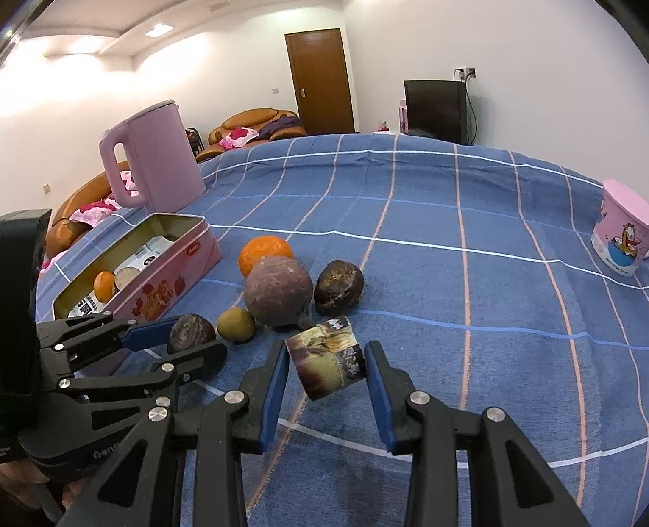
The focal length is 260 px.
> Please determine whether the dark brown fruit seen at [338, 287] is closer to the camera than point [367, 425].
no
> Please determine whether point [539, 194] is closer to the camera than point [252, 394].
no
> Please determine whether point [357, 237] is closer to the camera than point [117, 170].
yes
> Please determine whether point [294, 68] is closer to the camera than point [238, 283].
no
